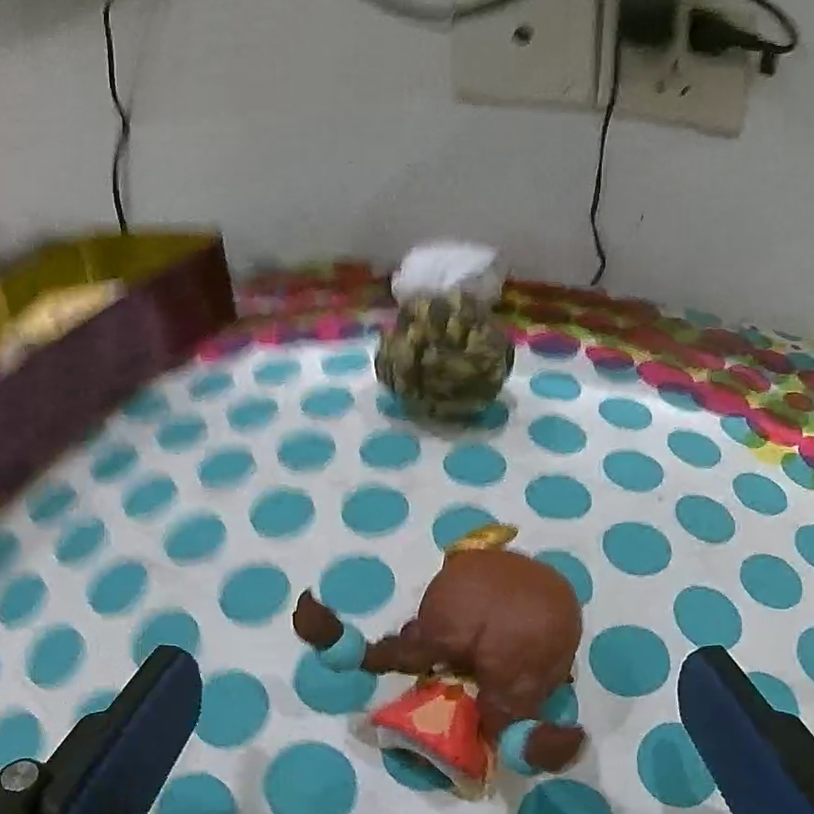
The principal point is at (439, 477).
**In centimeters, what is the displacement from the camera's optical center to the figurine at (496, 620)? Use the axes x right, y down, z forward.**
(1.3, 3.0, 12.7)

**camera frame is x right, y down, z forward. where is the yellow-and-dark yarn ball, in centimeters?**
(0.2, -4.7, 21.0)

